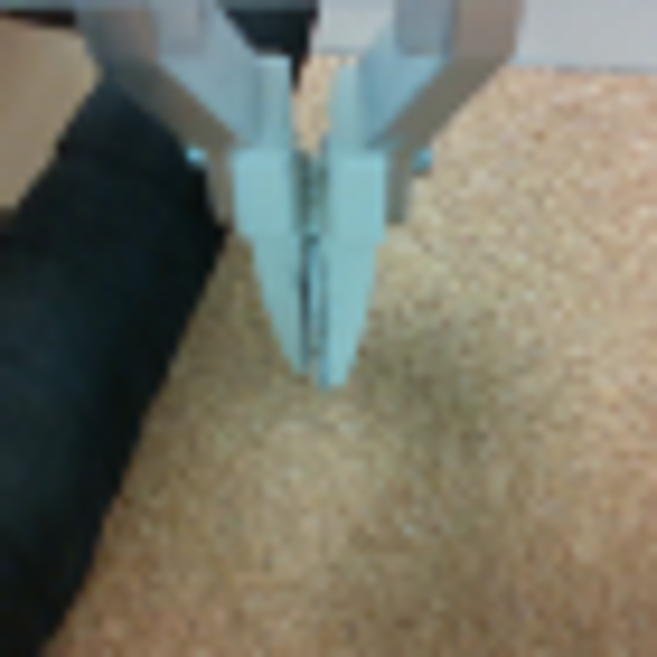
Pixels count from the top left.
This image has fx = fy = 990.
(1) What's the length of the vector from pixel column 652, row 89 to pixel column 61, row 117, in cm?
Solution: My estimate is 23.6 centimeters.
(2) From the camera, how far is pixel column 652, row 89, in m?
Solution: 0.383 meters or so.
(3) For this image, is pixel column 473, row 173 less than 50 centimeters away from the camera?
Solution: yes
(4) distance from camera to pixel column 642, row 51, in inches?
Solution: 15.6 inches, roughly.
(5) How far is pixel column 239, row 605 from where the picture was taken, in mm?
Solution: 277 millimeters, roughly.
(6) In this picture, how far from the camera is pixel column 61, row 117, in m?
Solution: 0.407 meters or so.
